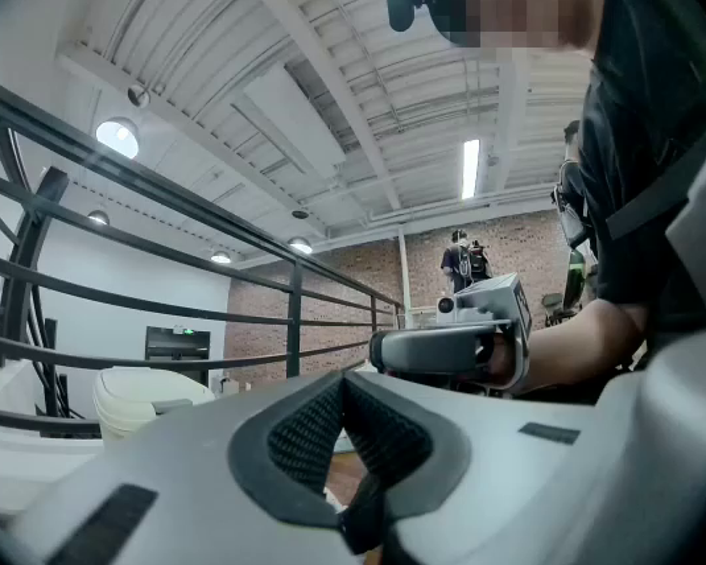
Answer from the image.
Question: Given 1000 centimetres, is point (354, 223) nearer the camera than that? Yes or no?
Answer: yes

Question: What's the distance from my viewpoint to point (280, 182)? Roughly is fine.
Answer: 360 centimetres

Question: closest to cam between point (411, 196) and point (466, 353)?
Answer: point (466, 353)

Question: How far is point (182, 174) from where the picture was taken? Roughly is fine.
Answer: 284 centimetres

